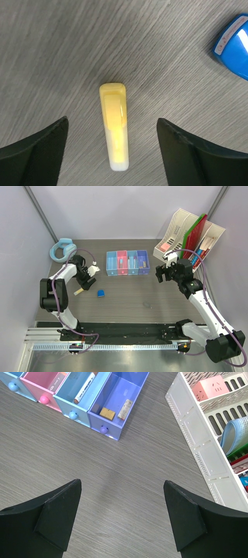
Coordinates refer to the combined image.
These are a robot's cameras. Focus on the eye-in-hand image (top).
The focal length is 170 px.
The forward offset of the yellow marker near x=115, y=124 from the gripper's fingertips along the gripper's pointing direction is 0.007 meters.
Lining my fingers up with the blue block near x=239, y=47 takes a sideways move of 0.091 meters to the right.
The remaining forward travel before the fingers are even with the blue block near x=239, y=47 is 0.025 meters.
